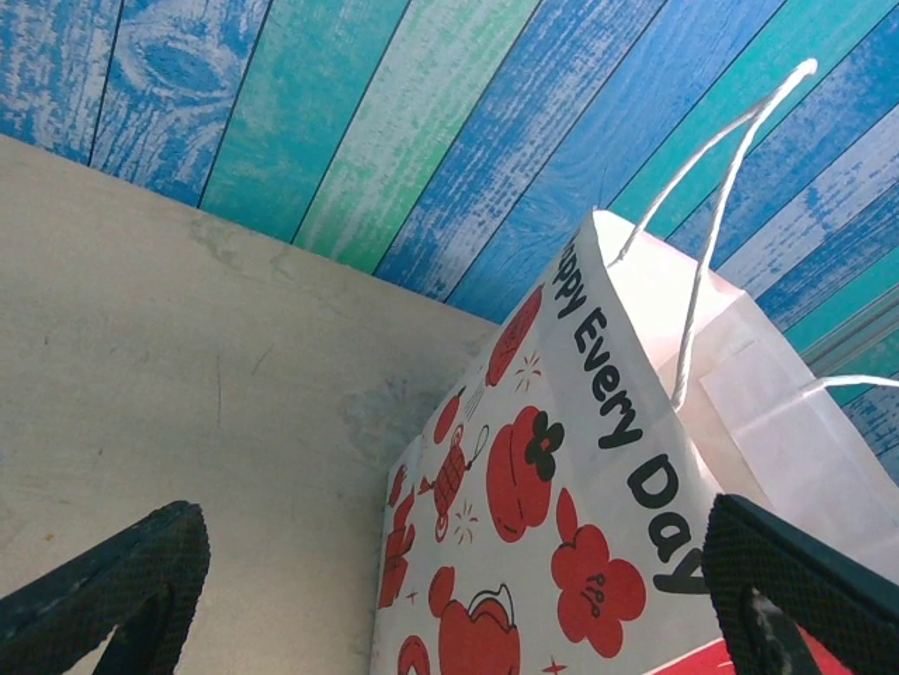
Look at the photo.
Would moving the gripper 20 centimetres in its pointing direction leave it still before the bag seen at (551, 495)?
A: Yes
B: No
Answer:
B
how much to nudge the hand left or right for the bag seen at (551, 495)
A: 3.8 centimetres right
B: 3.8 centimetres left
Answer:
A
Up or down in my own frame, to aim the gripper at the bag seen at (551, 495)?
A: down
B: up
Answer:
A
